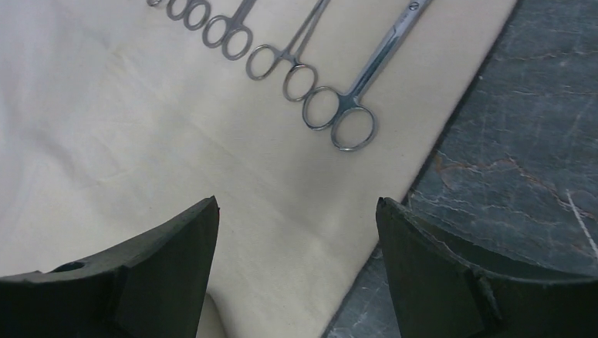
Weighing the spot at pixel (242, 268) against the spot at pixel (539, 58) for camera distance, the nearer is the spot at pixel (539, 58).
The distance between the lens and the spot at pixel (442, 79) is 19.7 centimetres.
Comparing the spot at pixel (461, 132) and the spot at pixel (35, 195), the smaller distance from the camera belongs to the spot at pixel (461, 132).
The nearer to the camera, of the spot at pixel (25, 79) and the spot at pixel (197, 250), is the spot at pixel (197, 250).
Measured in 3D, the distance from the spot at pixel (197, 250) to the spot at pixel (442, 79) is 16.7 centimetres.
